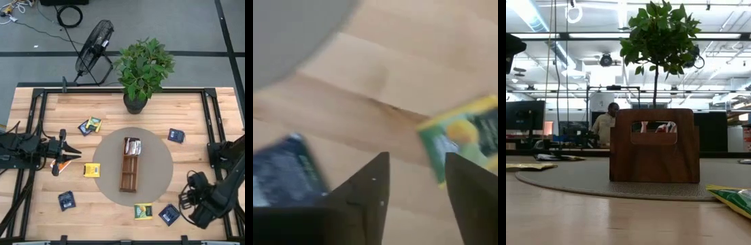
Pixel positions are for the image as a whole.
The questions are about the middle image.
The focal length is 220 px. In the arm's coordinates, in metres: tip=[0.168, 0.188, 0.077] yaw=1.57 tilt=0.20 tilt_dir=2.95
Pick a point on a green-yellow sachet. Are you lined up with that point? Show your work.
Green-yellow sachet: at (472, 139)
Where the gripper would land: (407, 127)
Offset right in the picture ≈ 0.060 m
Offset up in the picture ≈ -0.011 m
Picture right, in the arm's axes = (cos(yaw), sin(yaw)) = (cos(1.57), sin(1.57)) = (0.001, 1.000)
Picture up, in the arm's axes = (-sin(yaw), cos(yaw)) = (-1.000, 0.001)
Move = offset right × picture right + offset up × picture up = 0.060 × (0.001, 1.000) + (-0.011) × (-1.000, 0.001) = (0.011, 0.060) m
Goal = tip + move = (0.168, 0.188) + (0.011, 0.060) = (0.179, 0.248) m
Length of the move = √(0.011² + 0.060²) = 0.061 m
Lined up (within 0.02 m)? 0.061 ≥ 0.02, so no
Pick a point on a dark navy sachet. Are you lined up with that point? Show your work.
Dark navy sachet: at (275, 171)
Where the gripper would land: (407, 127)
Offset right in the picture ≈ -0.117 m
Offset up in the picture ≈ -0.038 m
Picture right, in the arm's axes = (cos(yaw), sin(yaw)) = (cos(1.57), sin(1.57)) = (0.001, 1.000)
Picture up, in the arm's axes = (-sin(yaw), cos(yaw)) = (-1.000, 0.001)
Move = offset right × picture right + offset up × picture up = -0.117 × (0.001, 1.000) + (-0.038) × (-1.000, 0.001) = (0.038, -0.117) m
Goal = tip + move = (0.168, 0.188) + (0.038, -0.117) = (0.206, 0.071) m
Length of the move = √(0.038² + (-0.117)²) = 0.123 m
Lined up (within 0.02 m)? 0.123 ≥ 0.02, so no
